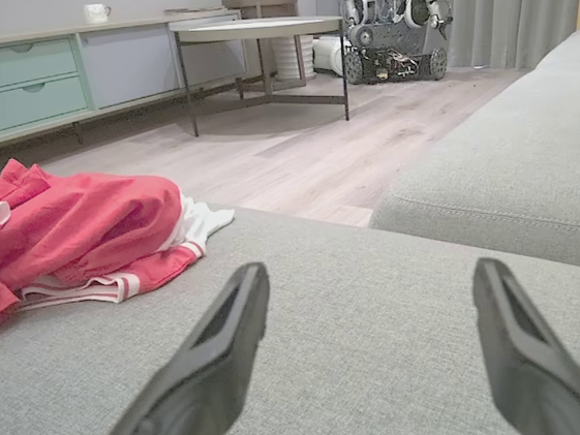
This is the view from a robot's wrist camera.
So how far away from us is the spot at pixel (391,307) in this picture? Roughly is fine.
36 cm

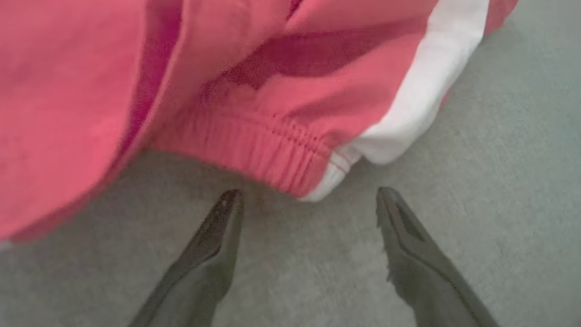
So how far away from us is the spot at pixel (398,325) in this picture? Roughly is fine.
13 cm

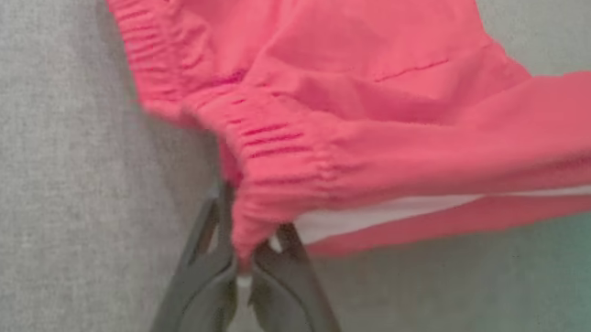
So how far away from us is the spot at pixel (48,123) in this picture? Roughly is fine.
15 cm

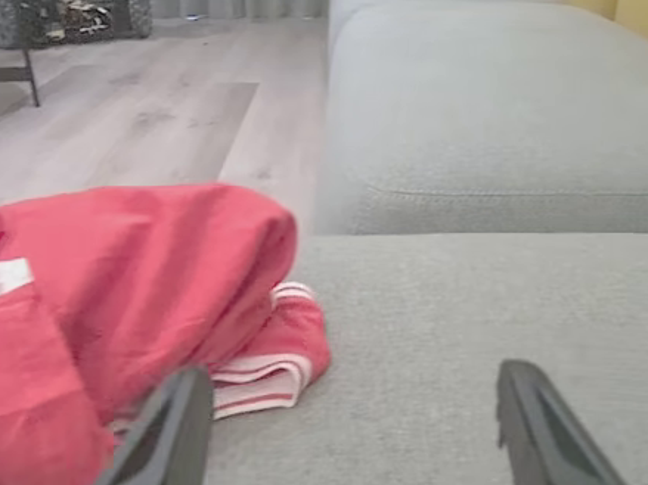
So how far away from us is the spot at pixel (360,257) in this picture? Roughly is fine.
46 cm

